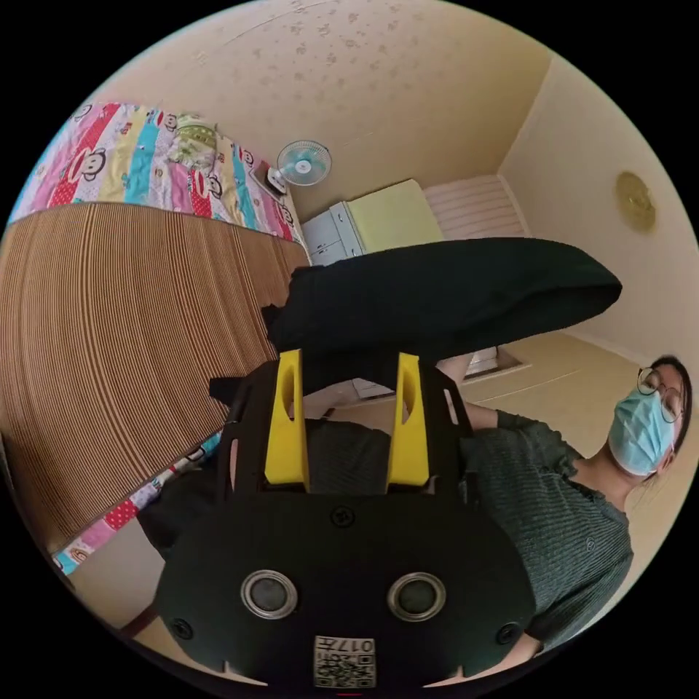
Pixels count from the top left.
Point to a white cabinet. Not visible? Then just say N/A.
331,232

